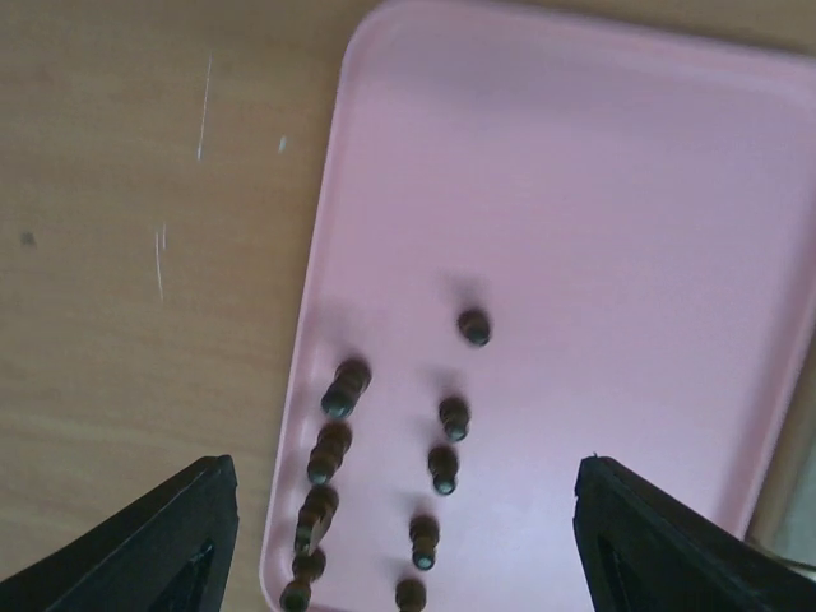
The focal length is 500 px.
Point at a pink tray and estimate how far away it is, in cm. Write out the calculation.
Pixel: (602, 181)
Endpoints: (304, 293), (795, 372)
Span in pixels = √((795 - 304)² + (372 - 293)²) = 497 px
Real span ≈ 22.3 cm
Distance from the camera = focal length × real span / span in pixels = 500 × 22.3 / 497 = 22.4 cm
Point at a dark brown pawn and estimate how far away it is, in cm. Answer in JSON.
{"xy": [333, 445], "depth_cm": 22.7}
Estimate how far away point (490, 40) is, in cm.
21.6
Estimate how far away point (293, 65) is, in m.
0.225
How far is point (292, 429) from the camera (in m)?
0.243
